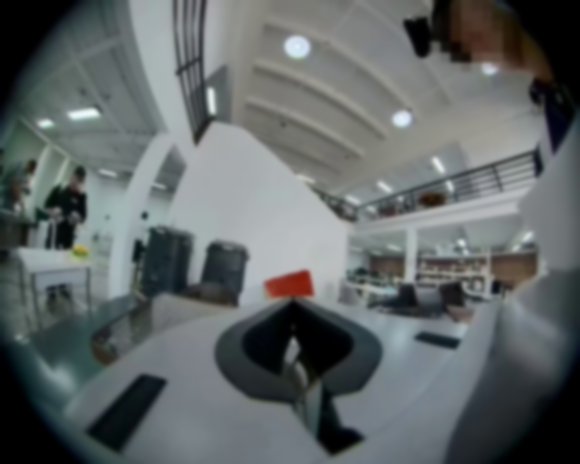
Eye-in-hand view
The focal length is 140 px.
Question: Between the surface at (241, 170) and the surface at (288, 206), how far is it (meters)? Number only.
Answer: 1.15

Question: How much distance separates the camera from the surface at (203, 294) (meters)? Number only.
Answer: 0.96

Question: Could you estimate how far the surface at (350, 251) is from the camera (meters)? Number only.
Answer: 7.26

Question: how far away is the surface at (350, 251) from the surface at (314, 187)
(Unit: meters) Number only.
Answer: 4.14

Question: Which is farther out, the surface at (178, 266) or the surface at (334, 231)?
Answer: surface at (334, 231)

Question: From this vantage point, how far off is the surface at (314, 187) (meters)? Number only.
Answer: 7.48

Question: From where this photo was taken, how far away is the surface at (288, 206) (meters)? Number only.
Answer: 2.69

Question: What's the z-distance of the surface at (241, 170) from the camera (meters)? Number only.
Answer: 2.40

